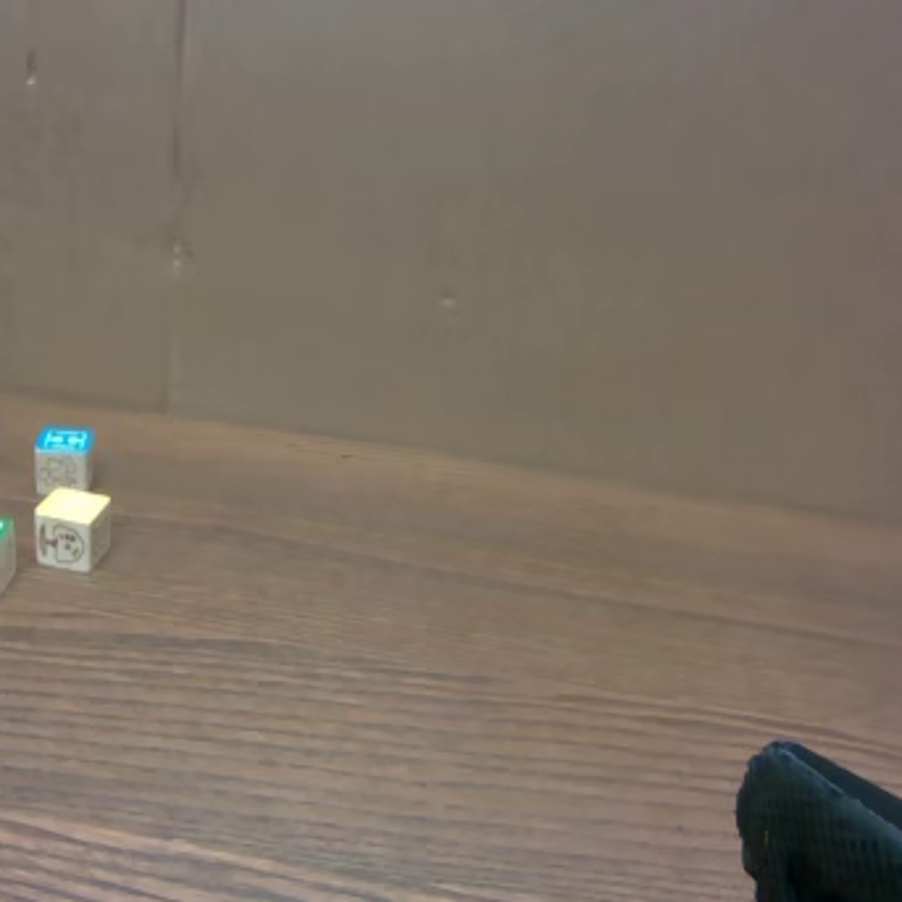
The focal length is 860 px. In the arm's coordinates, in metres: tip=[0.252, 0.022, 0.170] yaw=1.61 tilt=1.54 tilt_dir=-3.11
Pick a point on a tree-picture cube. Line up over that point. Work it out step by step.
Tree-picture cube: at (69, 522)
Spot straight below the gripper: below the picture
Gap right in the picture: about -0.118 m
Gap up in the picture: about 0.305 m
Picture right, in the arm's axes = (cos(yaw), sin(yaw)) = (cos(1.61), sin(1.61)) = (-0.039, 0.999)
Picture up, in the arm's axes = (-sin(yaw), cos(yaw)) = (-0.999, -0.039)
Move = gap right * picture right + gap up * picture up = -0.118 * (-0.039, 0.999) + 0.305 * (-0.999, -0.039) = (-0.300, -0.130) m
Target = tip + move = (0.252, 0.022) + (-0.300, -0.130) = (-0.048, -0.108) m
Distance to move = sqrt((-0.300)^2 + (-0.130)^2) = 0.327 m
Already lined up (within 0.02 m)? 0.327 >= 0.02, so no
